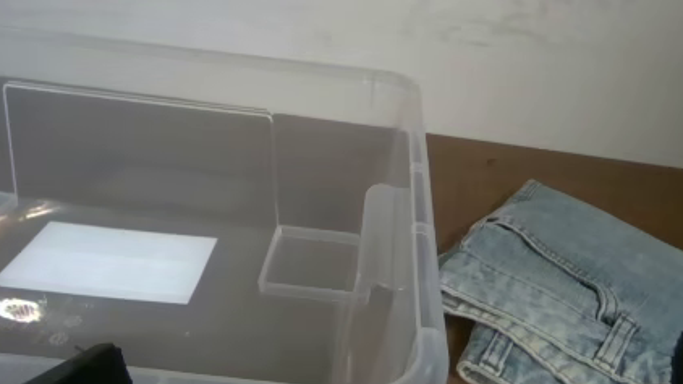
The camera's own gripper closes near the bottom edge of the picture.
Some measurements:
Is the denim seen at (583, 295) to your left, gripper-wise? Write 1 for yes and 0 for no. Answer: 0
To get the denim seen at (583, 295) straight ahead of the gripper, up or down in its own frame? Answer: down
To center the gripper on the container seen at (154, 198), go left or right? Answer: left
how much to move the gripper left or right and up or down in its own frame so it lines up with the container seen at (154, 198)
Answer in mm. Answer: left 176 millimeters, down 111 millimeters
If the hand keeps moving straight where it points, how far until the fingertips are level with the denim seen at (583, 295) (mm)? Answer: about 214 millimeters
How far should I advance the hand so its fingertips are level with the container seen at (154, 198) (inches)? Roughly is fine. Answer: about 11 inches
